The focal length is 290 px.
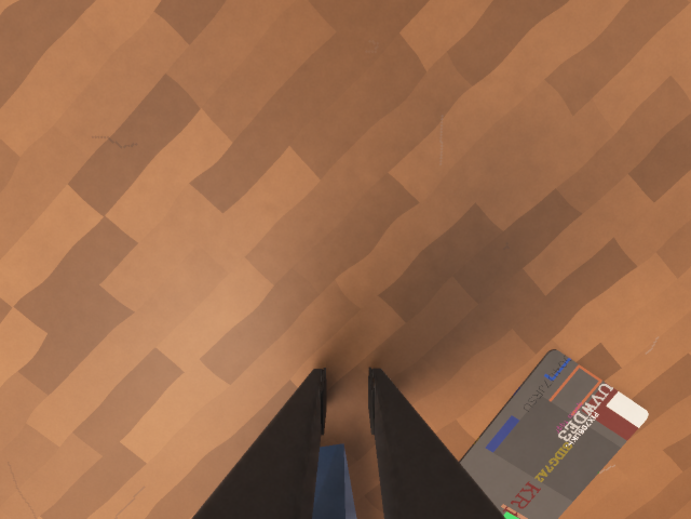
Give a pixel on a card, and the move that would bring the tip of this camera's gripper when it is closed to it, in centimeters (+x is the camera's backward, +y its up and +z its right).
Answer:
(551, 439), offset (-0.5, -2.4, 8.6)

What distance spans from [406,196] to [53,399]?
159 millimetres

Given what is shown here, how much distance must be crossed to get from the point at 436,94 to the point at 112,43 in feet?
0.359

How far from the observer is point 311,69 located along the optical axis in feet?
0.320

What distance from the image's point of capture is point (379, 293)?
0.362 feet

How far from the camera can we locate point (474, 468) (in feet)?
0.401

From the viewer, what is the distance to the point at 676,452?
0.407ft

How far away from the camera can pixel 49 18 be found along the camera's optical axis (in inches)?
3.68

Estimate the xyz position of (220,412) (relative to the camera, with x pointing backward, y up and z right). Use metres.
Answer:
(-0.117, -0.062, -0.050)

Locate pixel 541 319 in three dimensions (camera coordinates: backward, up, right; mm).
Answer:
(-113, -24, 77)

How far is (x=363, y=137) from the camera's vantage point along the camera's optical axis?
0.101 meters

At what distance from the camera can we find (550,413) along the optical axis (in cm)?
11.9

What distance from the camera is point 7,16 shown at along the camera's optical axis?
93 mm
